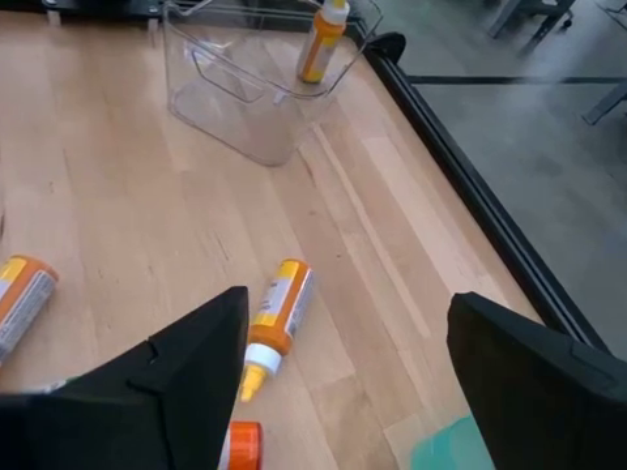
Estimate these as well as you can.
Input: which is deeper the spot at pixel (81, 400) or the spot at pixel (20, 137)
Output: The spot at pixel (20, 137)
Input: Is it the case that the spot at pixel (527, 226) is closer to the camera than the spot at pixel (34, 268)?
Output: Nope
Input: Estimate how far the spot at pixel (34, 268) lies from the spot at pixel (111, 376) in the physical scene.
Output: 11in
Input: Is the camera more than 3.8in away from the spot at pixel (111, 376)?
Output: Nope
Input: What's the range from the camera to the spot at pixel (538, 63)?
Output: 120in
